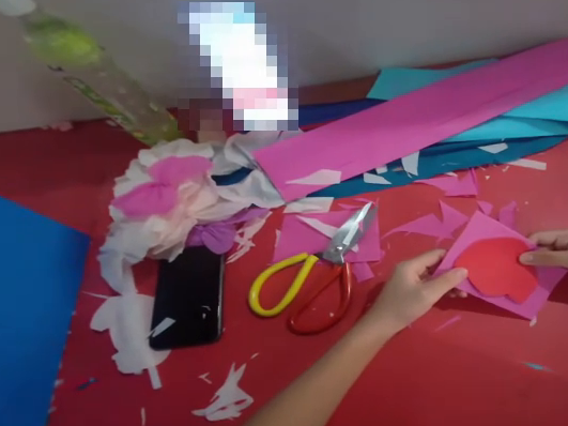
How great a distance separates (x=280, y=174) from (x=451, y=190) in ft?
0.719

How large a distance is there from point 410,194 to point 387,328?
224mm

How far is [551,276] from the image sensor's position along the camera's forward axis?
267 millimetres

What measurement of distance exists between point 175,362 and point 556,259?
1.335ft

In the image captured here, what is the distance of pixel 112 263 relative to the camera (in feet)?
1.464

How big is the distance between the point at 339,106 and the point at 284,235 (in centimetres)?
24.4

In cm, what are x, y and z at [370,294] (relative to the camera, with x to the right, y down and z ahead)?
(9.0, 11.5, 34.5)

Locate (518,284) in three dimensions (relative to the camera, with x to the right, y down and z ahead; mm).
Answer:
(222, 88, 269)

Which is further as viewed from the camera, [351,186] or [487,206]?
[351,186]

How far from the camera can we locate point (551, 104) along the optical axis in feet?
1.271

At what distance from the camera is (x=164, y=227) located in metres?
0.427

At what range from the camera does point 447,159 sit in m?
0.416

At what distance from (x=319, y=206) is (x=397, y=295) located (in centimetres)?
20.0

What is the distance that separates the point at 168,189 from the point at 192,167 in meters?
0.054

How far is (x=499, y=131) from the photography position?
15.98 inches

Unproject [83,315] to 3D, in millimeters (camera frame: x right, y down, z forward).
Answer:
(-215, 155, 447)

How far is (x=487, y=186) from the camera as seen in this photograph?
377mm

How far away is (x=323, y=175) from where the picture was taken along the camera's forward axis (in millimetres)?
454

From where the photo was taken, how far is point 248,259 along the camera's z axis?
1.388 ft

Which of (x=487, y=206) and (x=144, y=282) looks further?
(x=144, y=282)
